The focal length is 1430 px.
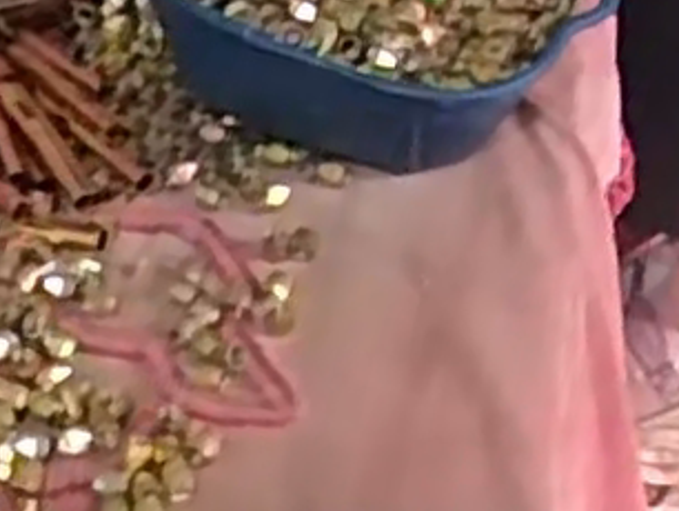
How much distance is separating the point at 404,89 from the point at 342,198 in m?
0.090

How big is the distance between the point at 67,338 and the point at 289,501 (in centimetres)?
12.8

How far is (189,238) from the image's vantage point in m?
0.666

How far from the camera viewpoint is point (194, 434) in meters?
0.580

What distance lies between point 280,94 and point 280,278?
8.4 centimetres

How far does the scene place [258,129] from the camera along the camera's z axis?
2.288ft

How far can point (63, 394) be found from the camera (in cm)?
59.6

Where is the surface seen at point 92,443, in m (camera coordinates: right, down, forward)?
(-0.098, 0.074, 0.578)

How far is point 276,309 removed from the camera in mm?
633

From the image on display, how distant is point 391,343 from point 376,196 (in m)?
0.098

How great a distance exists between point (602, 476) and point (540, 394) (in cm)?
7.4

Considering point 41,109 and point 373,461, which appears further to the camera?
point 41,109

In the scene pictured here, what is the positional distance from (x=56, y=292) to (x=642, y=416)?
67.5cm

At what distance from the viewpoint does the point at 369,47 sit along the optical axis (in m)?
0.632

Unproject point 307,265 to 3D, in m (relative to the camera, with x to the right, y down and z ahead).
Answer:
(-0.014, 0.004, 0.652)

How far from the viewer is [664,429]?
117.5cm

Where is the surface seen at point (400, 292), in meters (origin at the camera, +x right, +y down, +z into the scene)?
(0.027, 0.016, 0.636)

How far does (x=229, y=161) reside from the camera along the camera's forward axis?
69.1 cm

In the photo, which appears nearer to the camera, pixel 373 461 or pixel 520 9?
pixel 373 461

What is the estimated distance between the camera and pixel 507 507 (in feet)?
1.877
